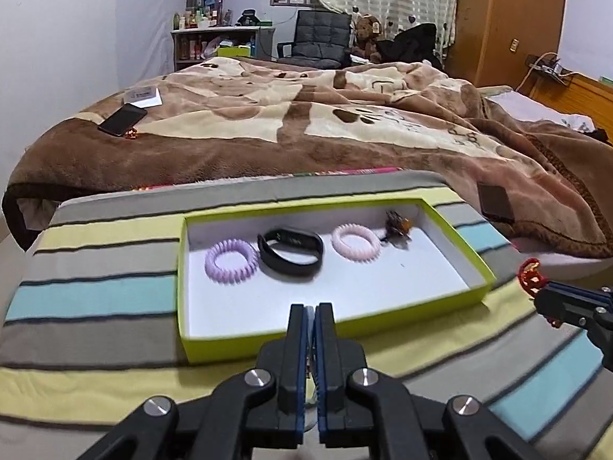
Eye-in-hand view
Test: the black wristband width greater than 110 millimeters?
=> No
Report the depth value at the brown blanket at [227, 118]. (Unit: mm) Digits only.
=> 817
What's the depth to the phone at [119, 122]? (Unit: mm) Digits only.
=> 714
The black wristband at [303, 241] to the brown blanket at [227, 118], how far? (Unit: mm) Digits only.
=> 618
